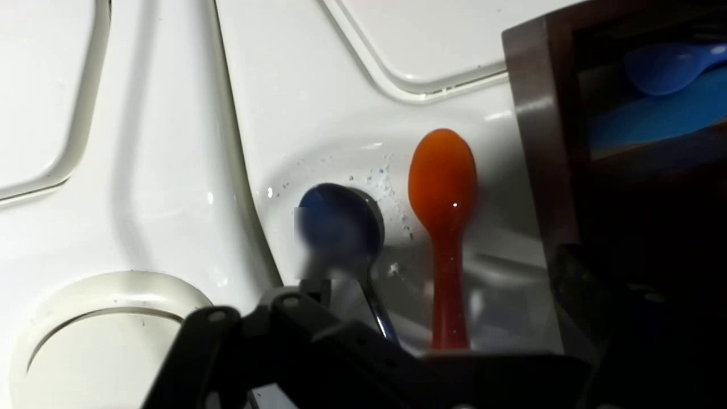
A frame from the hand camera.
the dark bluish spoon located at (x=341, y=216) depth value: 20 centimetres
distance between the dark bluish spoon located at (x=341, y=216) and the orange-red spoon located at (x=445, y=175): 5 centimetres
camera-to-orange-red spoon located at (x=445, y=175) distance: 19 centimetres
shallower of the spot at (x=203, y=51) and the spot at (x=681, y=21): the spot at (x=681, y=21)
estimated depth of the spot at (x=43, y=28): 24 centimetres
